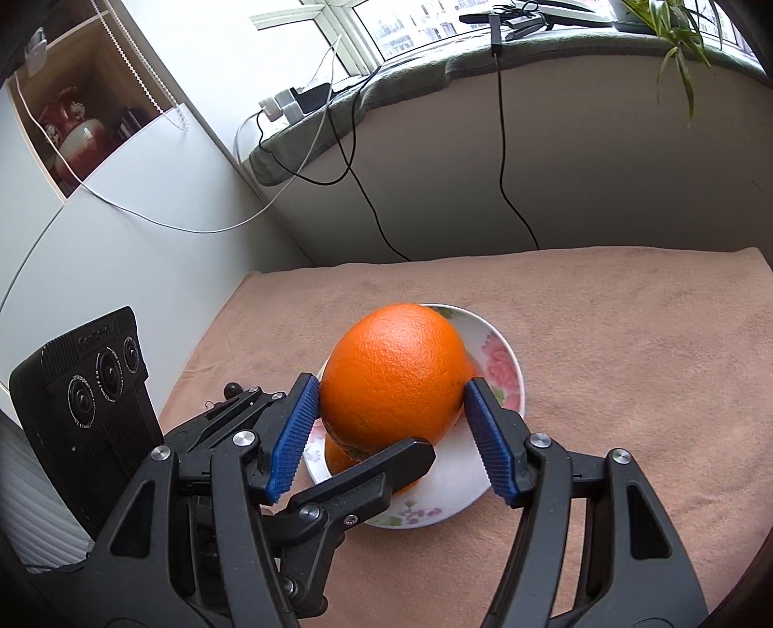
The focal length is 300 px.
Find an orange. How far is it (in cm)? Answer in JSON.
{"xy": [395, 376], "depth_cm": 10.3}
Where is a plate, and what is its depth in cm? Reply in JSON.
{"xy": [457, 478], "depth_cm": 16.2}
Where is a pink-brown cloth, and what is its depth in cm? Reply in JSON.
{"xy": [632, 351], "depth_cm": 16.4}
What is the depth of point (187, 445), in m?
0.119
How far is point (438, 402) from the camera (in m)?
0.104
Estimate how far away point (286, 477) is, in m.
0.072
